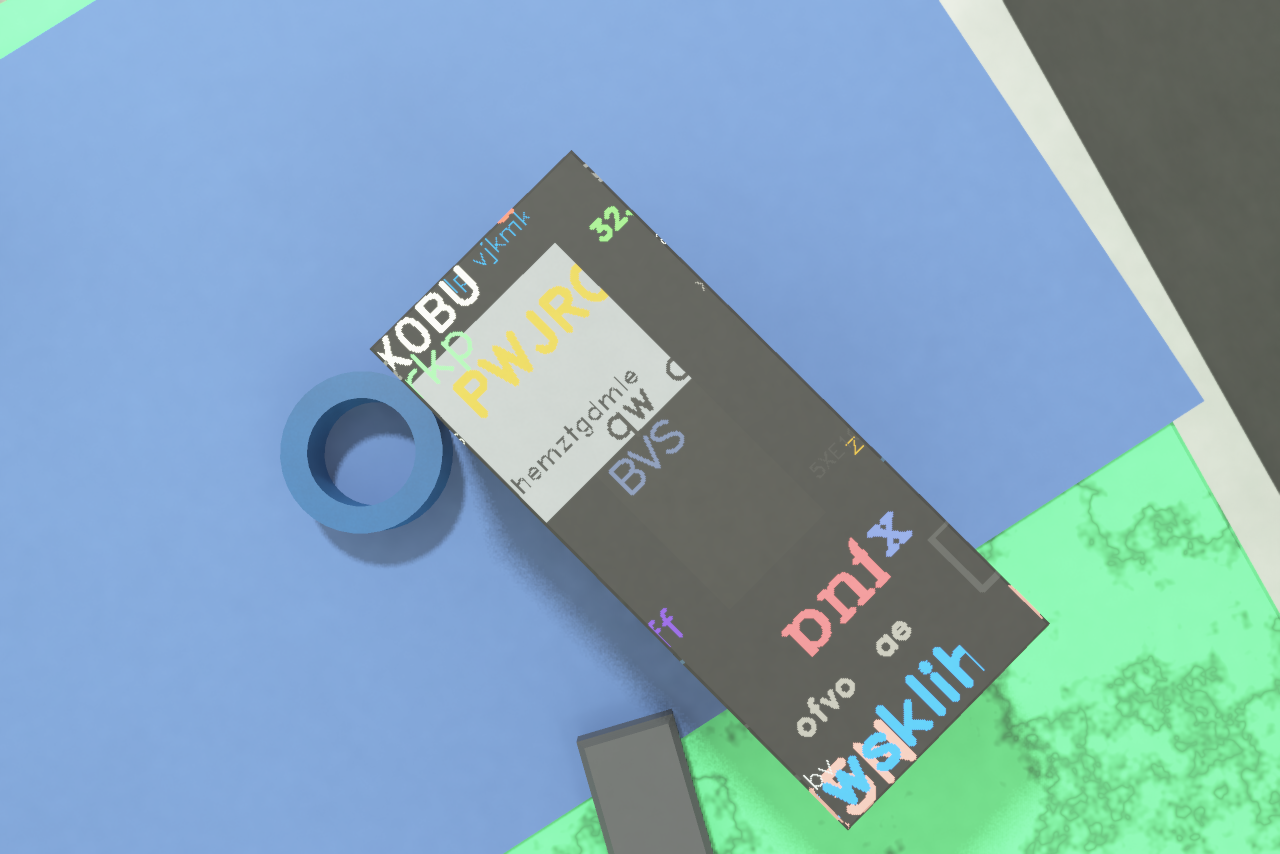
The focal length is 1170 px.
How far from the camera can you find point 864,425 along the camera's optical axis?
363 mm

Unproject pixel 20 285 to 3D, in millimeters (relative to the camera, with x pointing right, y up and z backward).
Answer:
(-194, 44, -366)

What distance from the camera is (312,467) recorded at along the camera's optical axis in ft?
1.14

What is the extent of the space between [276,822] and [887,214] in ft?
0.87

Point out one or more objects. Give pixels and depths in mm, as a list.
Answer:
- box (710, 489): 270 mm

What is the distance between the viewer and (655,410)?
0.27 m

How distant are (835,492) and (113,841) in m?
0.25

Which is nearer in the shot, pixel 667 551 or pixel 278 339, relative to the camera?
pixel 667 551

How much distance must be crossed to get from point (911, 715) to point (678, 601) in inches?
2.33

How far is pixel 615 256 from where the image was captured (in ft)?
0.90

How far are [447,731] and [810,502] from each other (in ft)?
0.50

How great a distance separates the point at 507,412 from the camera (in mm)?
271

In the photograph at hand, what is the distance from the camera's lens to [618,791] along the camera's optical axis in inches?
13.64

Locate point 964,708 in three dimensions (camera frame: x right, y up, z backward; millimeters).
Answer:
(74, -64, -268)

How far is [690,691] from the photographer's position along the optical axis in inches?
14.16

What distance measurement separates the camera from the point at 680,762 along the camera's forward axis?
13.67 inches
